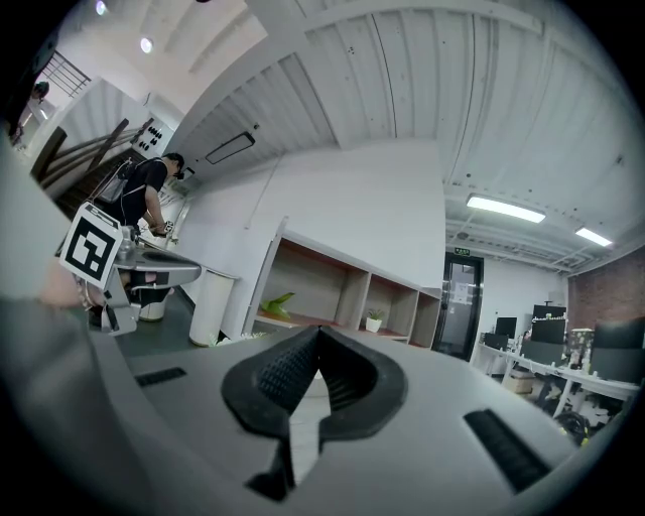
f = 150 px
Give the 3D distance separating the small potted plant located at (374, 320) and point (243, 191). Roughly 2.33 metres
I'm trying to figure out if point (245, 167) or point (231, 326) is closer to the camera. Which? Point (231, 326)
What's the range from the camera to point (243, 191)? Roughly 2.01 metres
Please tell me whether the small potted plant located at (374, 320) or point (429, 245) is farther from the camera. Point (429, 245)
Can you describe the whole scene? This is a wide, fisheye view of an indoor workspace with white walls and a pale ridged ceiling. A black gripper is in front, with a low shelf unit and some green plants behind it. A person in dark clothes stands on the left next to a square black-and-white marker, and desks with monitors are on the right.
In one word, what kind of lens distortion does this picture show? Fisheye
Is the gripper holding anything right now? No, the black gripper fingers look empty.
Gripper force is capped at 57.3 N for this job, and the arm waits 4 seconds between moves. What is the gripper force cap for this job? The gripper force cap is 57.3 N.
